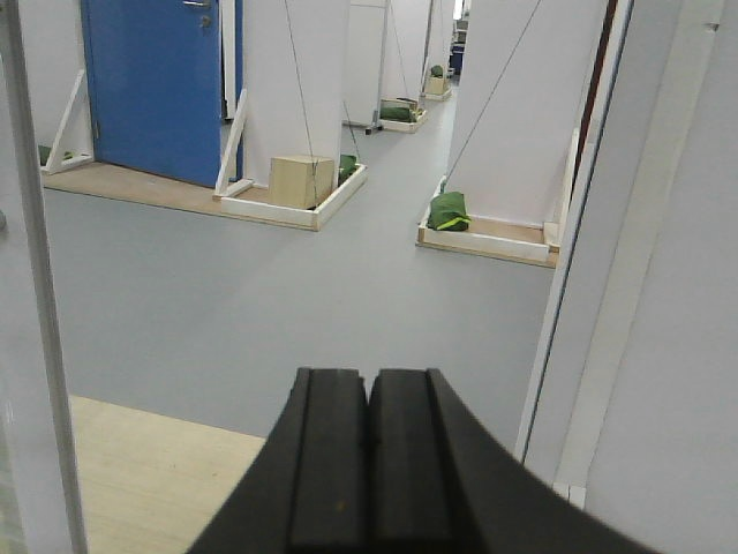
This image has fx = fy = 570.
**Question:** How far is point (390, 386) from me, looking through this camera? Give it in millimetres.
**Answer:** About 101 mm

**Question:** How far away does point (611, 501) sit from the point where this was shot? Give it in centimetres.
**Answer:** About 54.5 cm

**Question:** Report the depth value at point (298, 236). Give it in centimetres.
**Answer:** About 259.6 cm

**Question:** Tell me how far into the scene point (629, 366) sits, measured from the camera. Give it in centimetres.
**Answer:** About 49.9 cm

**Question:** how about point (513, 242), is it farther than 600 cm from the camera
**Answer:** Nope

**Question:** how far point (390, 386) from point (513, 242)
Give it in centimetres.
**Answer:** About 255.2 cm

